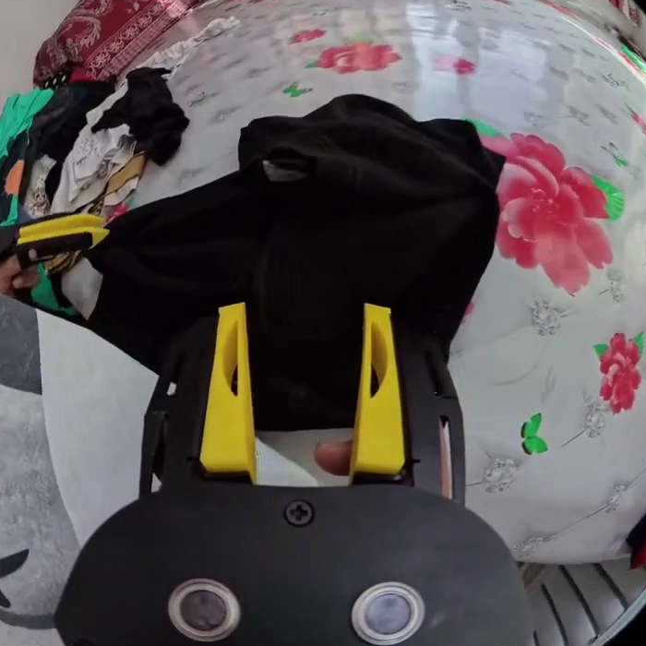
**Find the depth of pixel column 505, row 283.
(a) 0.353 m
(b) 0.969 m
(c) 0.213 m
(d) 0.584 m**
c

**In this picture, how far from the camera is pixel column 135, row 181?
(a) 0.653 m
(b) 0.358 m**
b

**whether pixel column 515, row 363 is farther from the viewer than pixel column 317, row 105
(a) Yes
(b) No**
b

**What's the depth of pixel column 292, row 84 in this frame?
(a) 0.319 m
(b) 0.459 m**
a

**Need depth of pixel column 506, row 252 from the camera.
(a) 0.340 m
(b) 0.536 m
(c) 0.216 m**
c

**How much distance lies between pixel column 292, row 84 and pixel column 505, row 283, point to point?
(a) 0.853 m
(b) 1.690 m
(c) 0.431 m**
c

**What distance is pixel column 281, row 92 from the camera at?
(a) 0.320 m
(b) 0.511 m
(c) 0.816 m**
a

